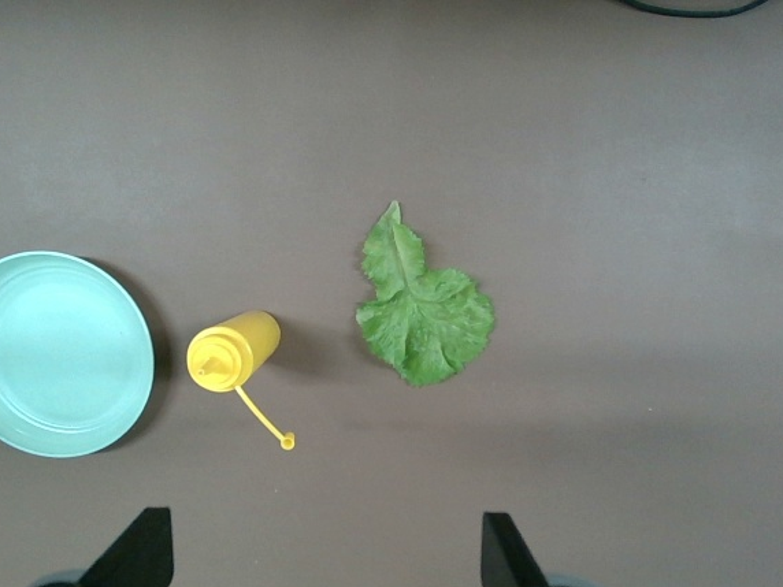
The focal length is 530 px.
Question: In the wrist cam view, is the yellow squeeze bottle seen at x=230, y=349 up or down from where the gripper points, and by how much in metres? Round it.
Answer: Up: 0.02 m.

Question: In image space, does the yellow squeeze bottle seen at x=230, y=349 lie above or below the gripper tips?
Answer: Above.

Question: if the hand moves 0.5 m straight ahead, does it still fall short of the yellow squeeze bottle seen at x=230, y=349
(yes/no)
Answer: No.

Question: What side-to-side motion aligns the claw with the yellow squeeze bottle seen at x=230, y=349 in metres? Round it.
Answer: Left: 0.08 m.

